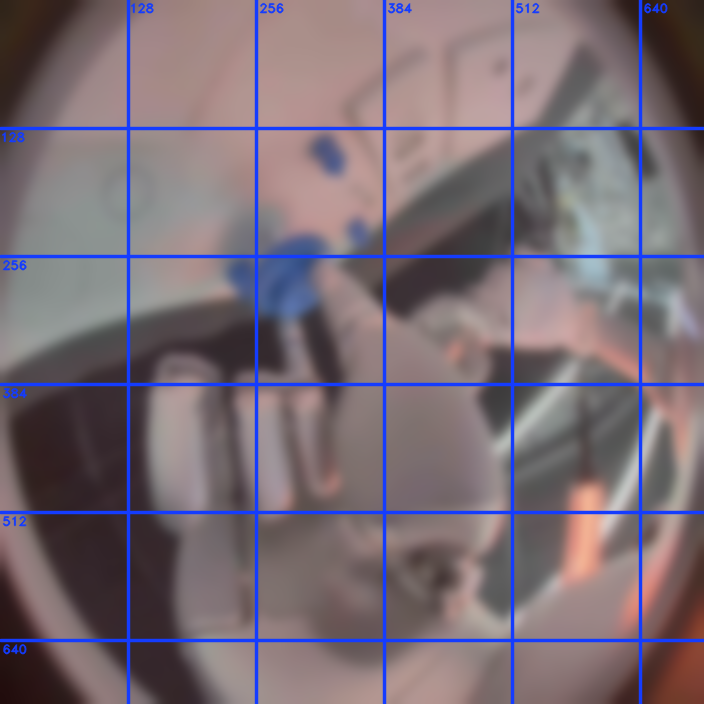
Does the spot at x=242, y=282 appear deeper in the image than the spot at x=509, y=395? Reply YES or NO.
NO

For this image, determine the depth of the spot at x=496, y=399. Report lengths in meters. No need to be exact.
roughly 1.00 m

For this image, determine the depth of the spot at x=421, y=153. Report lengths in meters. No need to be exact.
roughly 0.13 m

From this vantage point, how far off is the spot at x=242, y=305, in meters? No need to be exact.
roughly 0.22 m

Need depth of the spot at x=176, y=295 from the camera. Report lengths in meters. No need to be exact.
roughly 0.12 m

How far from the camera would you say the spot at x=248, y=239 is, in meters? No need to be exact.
roughly 0.13 m

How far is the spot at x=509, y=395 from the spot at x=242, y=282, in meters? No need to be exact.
roughly 1.45 m

